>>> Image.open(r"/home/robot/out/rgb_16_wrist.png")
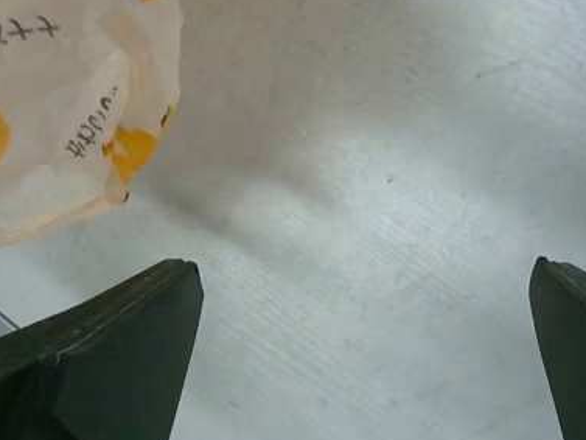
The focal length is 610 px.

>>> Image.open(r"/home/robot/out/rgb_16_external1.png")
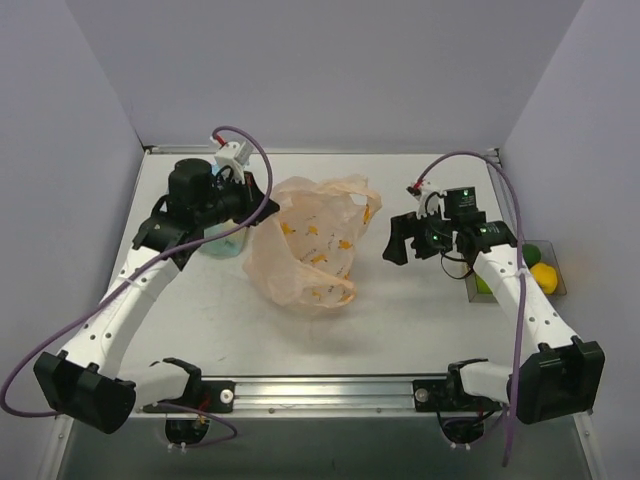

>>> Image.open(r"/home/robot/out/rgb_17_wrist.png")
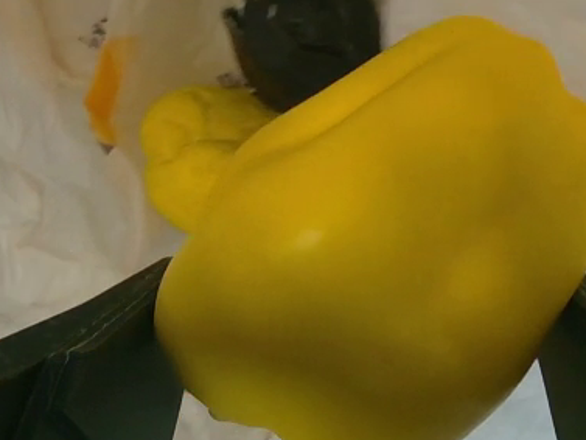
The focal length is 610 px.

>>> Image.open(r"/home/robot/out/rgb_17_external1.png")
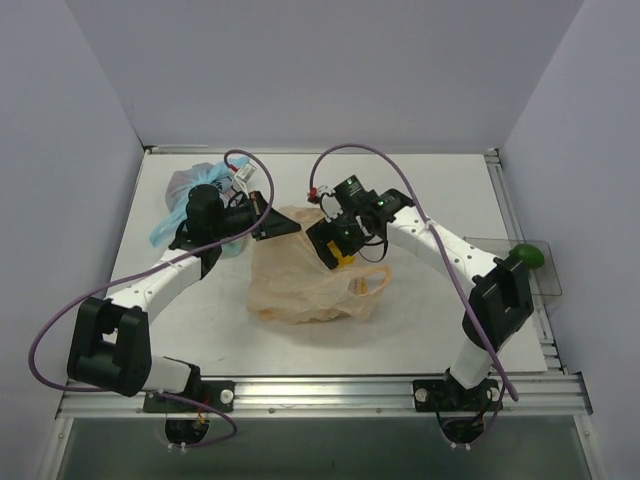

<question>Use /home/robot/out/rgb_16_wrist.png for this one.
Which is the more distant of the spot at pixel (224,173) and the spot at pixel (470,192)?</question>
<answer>The spot at pixel (224,173)</answer>
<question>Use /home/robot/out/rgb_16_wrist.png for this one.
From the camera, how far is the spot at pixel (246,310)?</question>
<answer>358 millimetres</answer>
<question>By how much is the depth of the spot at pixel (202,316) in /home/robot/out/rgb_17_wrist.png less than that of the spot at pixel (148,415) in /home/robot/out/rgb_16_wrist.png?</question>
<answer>20 millimetres</answer>
